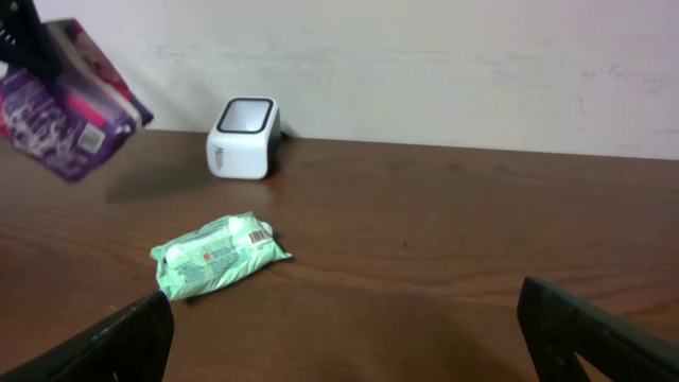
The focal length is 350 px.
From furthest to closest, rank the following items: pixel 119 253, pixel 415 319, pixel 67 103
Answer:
pixel 119 253 > pixel 67 103 > pixel 415 319

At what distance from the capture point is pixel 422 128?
0.582m

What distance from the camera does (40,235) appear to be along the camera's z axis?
1.275 ft

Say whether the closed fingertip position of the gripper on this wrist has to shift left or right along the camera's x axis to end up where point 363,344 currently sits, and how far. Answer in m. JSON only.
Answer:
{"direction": "right", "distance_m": 0.022}

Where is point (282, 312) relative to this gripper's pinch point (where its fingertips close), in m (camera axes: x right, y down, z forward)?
(-0.046, 0.072, 0.204)

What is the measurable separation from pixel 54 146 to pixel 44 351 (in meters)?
0.186

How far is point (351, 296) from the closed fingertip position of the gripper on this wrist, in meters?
0.228

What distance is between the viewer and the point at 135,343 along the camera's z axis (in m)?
0.080

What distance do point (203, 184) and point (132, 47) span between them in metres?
0.311

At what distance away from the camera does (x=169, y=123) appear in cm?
65.9

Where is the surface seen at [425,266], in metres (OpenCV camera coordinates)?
(0.090, 0.078, 0.346)

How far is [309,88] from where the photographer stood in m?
0.579

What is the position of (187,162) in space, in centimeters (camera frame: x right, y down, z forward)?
(-23.6, -4.2, 54.3)

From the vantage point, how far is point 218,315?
295 mm

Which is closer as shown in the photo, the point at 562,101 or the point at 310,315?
the point at 310,315

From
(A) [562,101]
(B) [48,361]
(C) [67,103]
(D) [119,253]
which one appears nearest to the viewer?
(B) [48,361]

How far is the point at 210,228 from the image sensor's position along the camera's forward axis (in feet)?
1.114

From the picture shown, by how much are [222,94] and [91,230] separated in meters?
0.314

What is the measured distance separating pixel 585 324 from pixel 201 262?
0.297m

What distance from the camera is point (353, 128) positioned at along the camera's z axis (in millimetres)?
602

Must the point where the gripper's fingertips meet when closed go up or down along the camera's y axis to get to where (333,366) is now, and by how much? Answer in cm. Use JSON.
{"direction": "down", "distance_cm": 9.7}

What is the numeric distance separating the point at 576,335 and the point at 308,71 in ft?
1.803

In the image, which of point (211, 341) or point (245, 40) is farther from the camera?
point (245, 40)

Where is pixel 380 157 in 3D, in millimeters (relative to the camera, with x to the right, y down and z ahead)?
(71, -52, 556)

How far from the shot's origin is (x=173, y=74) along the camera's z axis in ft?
1.991

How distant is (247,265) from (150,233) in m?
0.146

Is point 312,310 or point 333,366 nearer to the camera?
point 333,366
